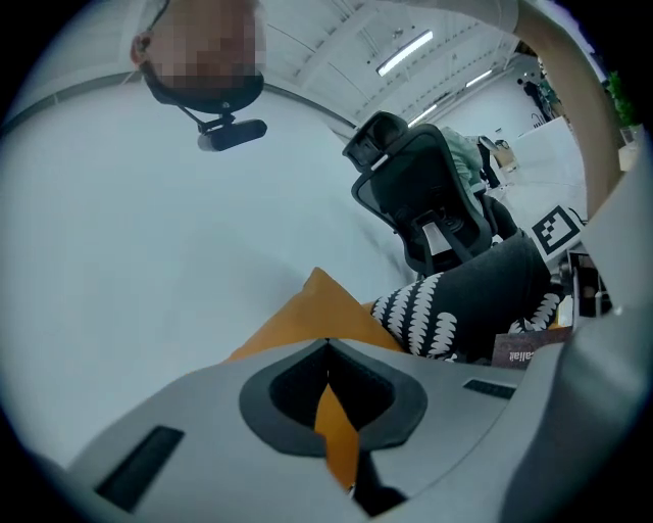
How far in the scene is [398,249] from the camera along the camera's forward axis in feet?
3.881

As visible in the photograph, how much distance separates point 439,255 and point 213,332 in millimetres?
869

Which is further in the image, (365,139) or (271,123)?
(271,123)

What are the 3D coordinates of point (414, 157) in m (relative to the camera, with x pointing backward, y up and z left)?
(-0.483, 0.406, -0.340)

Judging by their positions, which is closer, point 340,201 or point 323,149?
point 340,201

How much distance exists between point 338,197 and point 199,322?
0.923m

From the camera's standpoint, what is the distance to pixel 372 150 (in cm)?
53.1

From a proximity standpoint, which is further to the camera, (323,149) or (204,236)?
(323,149)

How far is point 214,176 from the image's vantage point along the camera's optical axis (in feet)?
1.548

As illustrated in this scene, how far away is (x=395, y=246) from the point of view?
1.162m

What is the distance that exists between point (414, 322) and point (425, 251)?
456 millimetres

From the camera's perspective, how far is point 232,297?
0.378 m

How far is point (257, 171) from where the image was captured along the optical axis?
2.015ft

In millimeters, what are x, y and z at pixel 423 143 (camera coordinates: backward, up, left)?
(-429, 439, -357)

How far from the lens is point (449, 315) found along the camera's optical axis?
28.2 cm

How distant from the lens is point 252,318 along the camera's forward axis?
0.390m

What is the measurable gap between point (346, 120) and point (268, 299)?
133.66 inches
